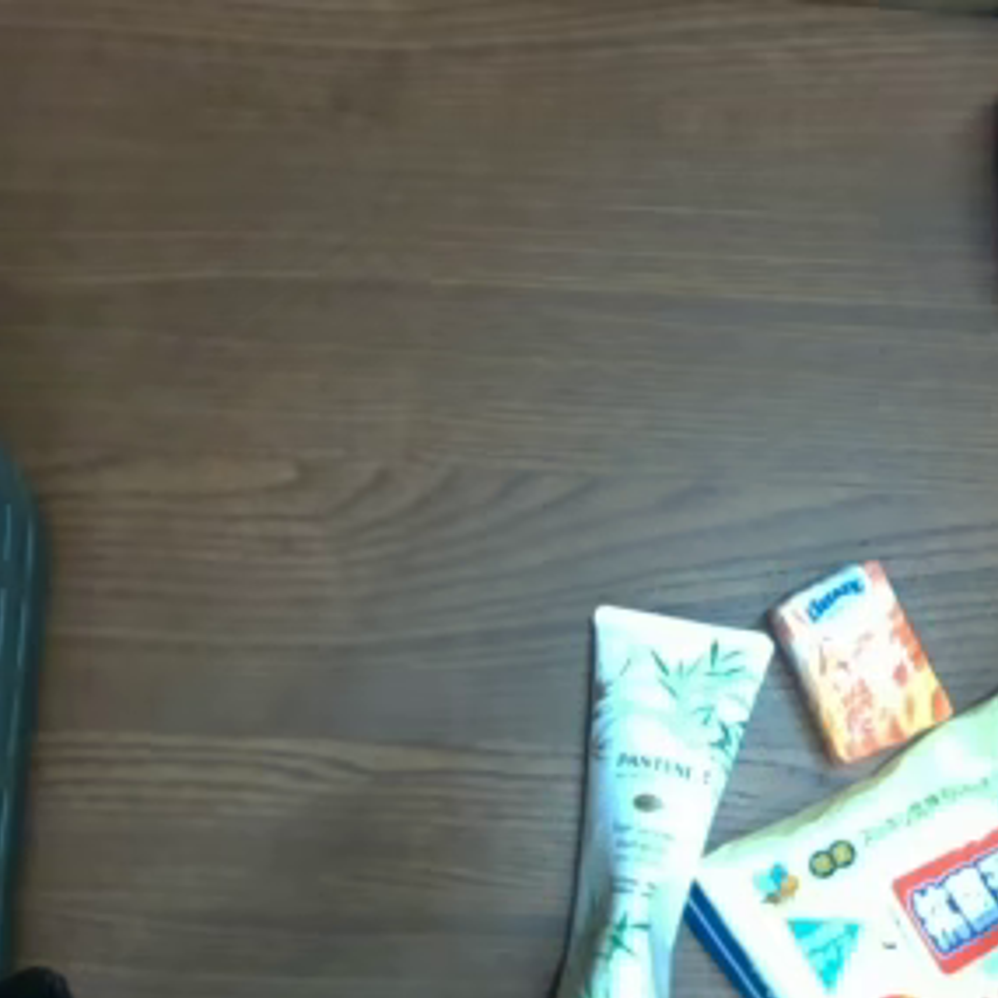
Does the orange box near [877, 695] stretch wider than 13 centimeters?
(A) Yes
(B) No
B
